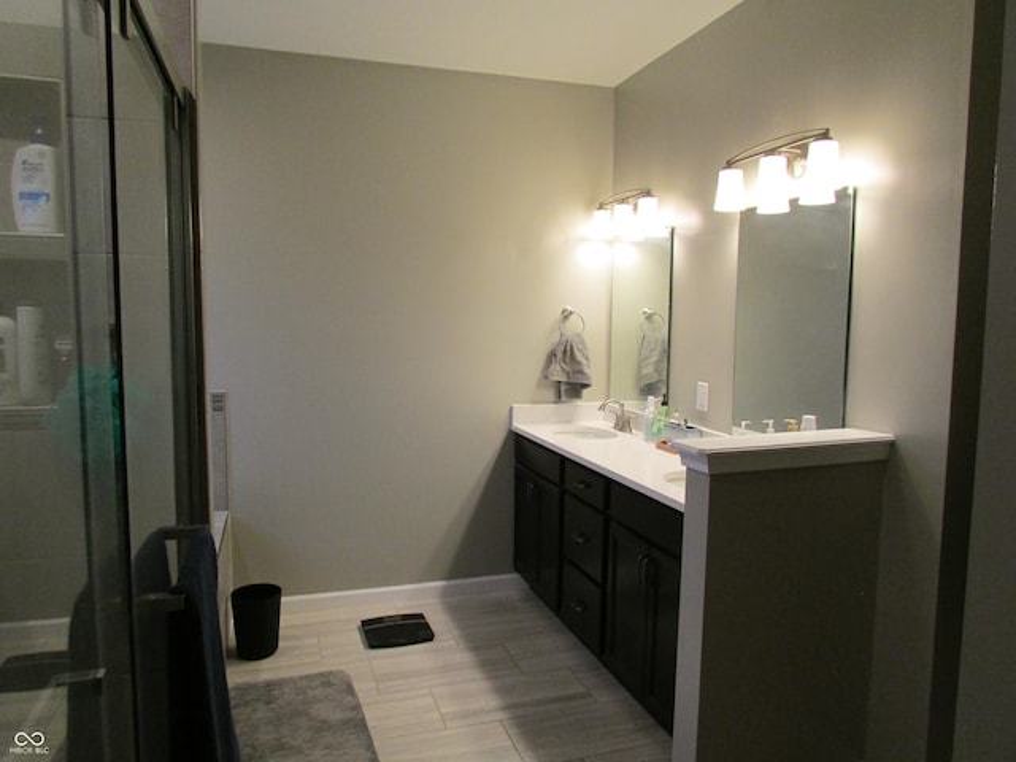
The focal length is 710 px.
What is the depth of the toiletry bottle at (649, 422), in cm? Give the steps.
Endpoints: (651, 396), (648, 442)
True size ~ 21.3 cm
Size in the image = sqrt((651 - 648)**2 + (442 - 396)**2) = 46 px
Depth = focal length * true size / size in the image = 710 * 21.3 / 46 = 328.8 cm
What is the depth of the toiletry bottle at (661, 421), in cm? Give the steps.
Endpoints: (661, 402), (656, 441)
True size ~ 17.8 cm
Size in the image = sqrt((661 - 656)**2 + (441 - 402)**2) = 39 px
Depth = focal length * true size / size in the image = 710 * 17.8 / 39 = 324.1 cm
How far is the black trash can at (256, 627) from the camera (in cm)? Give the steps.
Endpoints: (256, 582), (256, 661)
True size ~ 33.0 cm
Size in the image = 661 - 582 = 79 px
Depth = focal length * true size / size in the image = 710 * 33.0 / 79 = 296.6 cm
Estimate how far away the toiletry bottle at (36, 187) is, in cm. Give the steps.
Endpoints: (36, 127), (38, 234)
True size ~ 15.5 cm
Size in the image = sqrt((38 - 36)**2 + (234 - 127)**2) = 107 px
Depth = focal length * true size / size in the image = 710 * 15.5 / 107 = 102.9 cm
